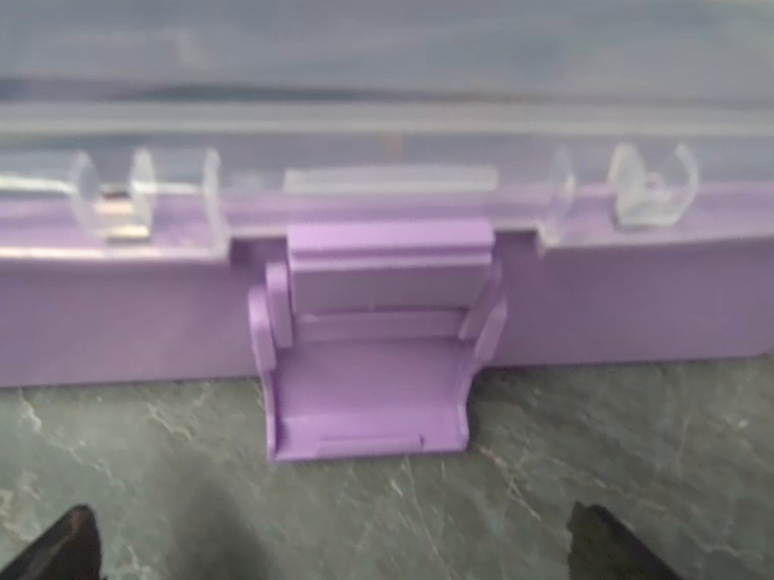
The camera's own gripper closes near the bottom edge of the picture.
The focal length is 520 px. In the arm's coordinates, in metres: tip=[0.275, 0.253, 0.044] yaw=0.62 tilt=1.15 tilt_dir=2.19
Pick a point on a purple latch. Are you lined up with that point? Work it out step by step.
Purple latch: pixel (381, 305)
Where the gripper would land, going straight down: (330, 573)
Offset right in the picture ≈ 0.008 m
Offset up in the picture ≈ 0.031 m
Picture right, in the arm's axes = (cos(yaw), sin(yaw)) = (cos(0.62), sin(0.62)) = (0.814, 0.581)
Picture up, in the arm's axes = (-sin(yaw), cos(yaw)) = (-0.581, 0.814)
Move = offset right × picture right + offset up × picture up = 0.008 × (0.814, 0.581) + 0.031 × (-0.581, 0.814) = (-0.011, 0.030) m
Target = tip + move = (0.275, 0.253) + (-0.011, 0.030) = (0.264, 0.283) m
Distance to move = √((-0.011)² + 0.030²) = 0.032 m
Lined up (within 0.02 m)? 0.032 ≥ 0.02, so no
